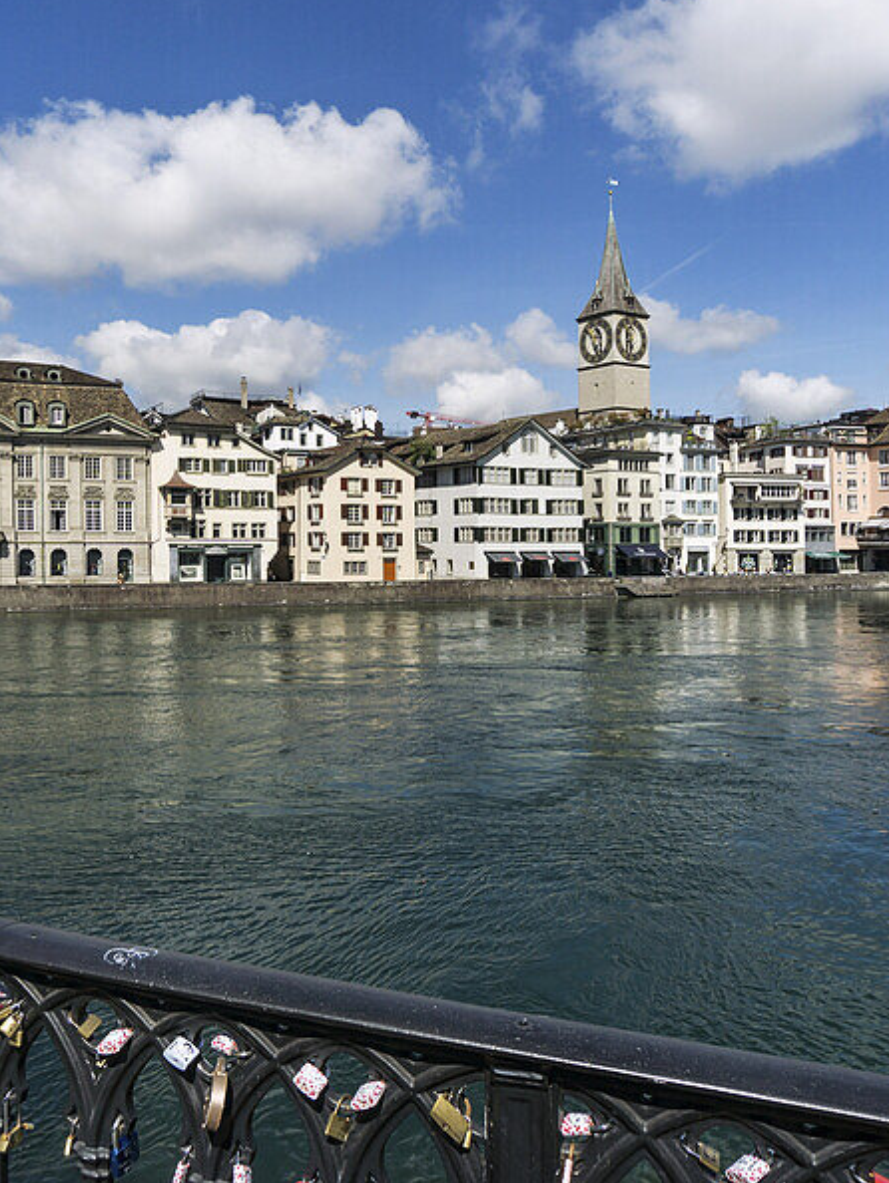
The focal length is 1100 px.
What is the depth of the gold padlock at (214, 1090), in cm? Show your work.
Edge pixels: (221, 1057), (212, 1133)
True size: about 14.0 cm
Size in pixels = sqrt((221 - 212)^2 + (1133 - 1057)^2) = 77 px
Distance from the camera = focal length * true size / size in pixels = 1100 * 14.0 / 77 = 200.0 cm
